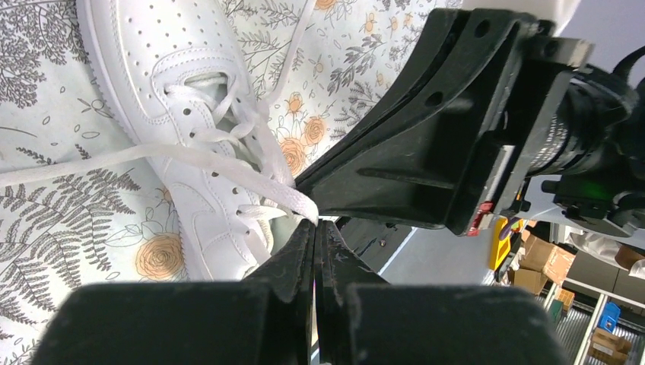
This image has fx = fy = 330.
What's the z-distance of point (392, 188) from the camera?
16.5 cm

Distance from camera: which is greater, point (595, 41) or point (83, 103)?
Point (595, 41)

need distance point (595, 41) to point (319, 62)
50.4 cm

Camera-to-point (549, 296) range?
347.3 cm

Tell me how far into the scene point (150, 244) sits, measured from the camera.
25.9 cm

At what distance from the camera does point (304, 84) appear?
32.8 cm

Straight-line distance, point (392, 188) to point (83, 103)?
20.4 cm

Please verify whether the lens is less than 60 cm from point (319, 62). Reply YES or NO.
YES

